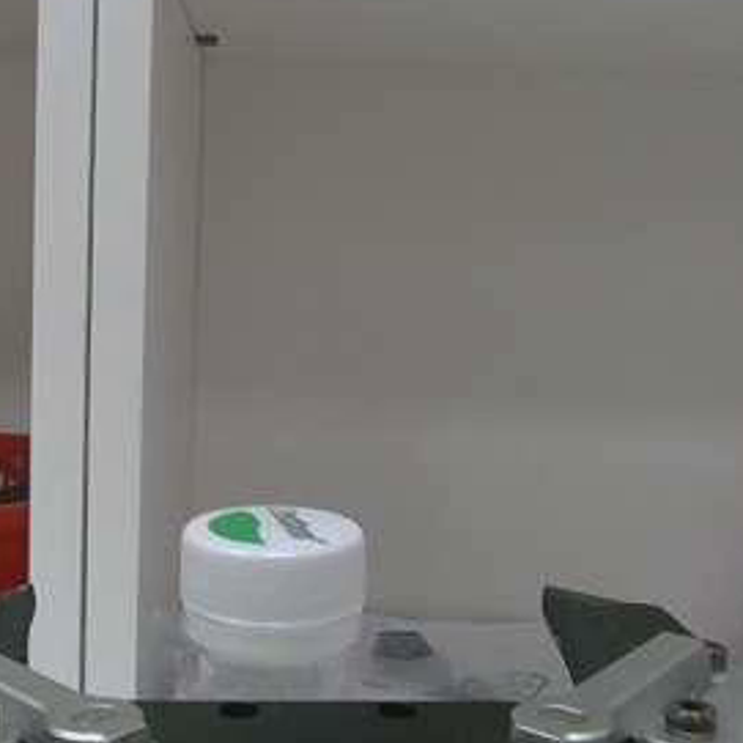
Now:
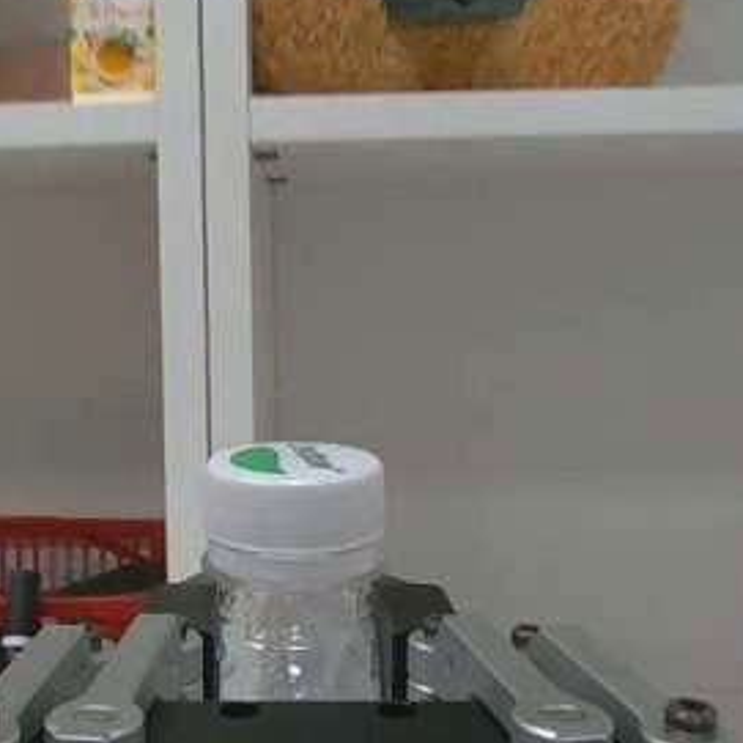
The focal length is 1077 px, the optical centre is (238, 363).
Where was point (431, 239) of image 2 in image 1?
[383, 128]
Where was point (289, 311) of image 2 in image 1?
[215, 202]
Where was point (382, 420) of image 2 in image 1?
[316, 334]
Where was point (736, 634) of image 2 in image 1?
[699, 595]
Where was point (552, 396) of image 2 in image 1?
[510, 315]
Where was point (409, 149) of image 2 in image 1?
out of view
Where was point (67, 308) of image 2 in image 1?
out of view
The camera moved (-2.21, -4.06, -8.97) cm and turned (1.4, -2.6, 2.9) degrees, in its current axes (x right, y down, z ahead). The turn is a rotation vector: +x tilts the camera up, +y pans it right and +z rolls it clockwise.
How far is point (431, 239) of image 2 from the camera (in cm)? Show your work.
Match in image 1: (383, 128)
Lens distortion: small
With the camera's turn undone = (383, 128) rotated by (-1.4, 2.6, -2.9) degrees = (421, 146)
Shift in y = 146 - 239 = -93 px
Pixels from centre = 146 - 363 = -217 px
Depth = (focal length * move down - pixels from centre * move ahead) / shift = (1077 * (-4.06) - (-217) * (-8.97)) / (-93) = (-4372.62 - 1946.49) / (-93) = -6319.11 / (-93) = 67.9 cm
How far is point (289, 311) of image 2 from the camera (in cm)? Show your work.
Match in image 1: (215, 202)
Lens distortion: small
With the camera's turn undone = (215, 202) rotated by (-1.4, 2.6, -2.9) degrees = (256, 229)
Shift in y = 229 - 311 = -82 px
Pixels from centre = 229 - 363 = -134 px
Depth = (focal length * move down - pixels from centre * move ahead) / shift = (1077 * (-4.06) - (-134) * (-8.97)) / (-82) = (-4372.62 - 1201.98) / (-82) = -5574.6 / (-82) = 68.0 cm
